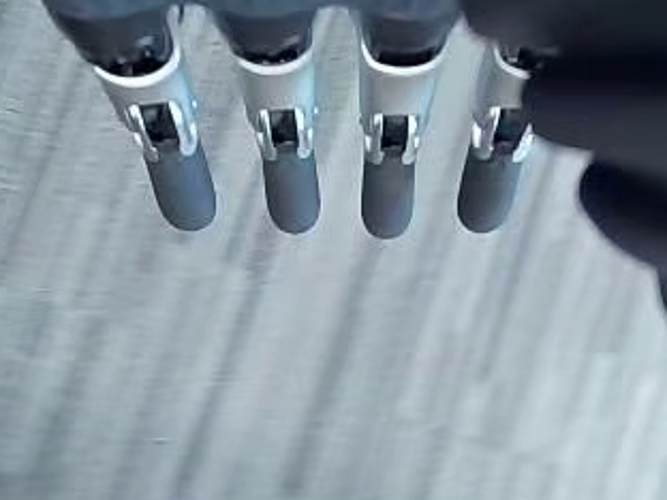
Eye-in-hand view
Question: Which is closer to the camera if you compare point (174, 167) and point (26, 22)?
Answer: Point (174, 167).

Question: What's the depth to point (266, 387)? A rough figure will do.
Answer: 687 mm.

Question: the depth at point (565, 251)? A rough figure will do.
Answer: 883 mm.

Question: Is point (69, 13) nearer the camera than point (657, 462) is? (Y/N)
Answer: Y.

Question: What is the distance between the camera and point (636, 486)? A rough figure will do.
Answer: 948 mm.

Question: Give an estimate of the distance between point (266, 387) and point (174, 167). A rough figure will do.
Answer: 560 mm.

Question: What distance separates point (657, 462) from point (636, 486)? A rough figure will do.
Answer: 57 mm.

